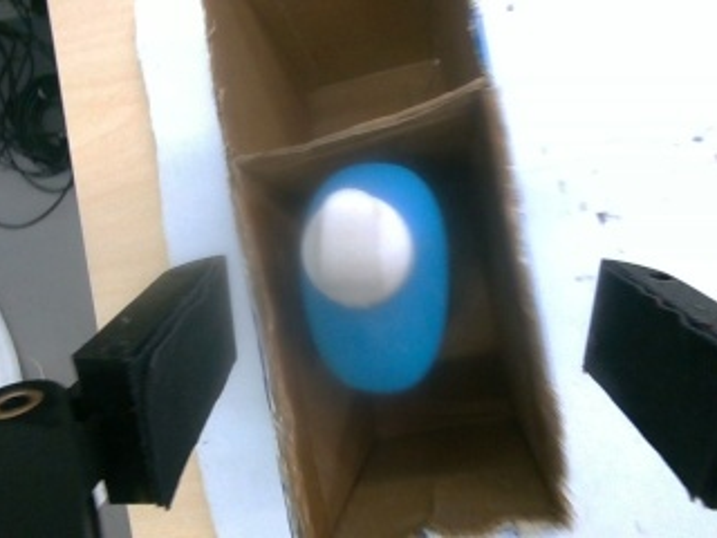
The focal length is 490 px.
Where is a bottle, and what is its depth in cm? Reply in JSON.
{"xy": [375, 279], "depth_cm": 13.8}
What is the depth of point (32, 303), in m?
1.101
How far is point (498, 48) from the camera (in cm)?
32.7
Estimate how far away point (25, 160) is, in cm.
110.3
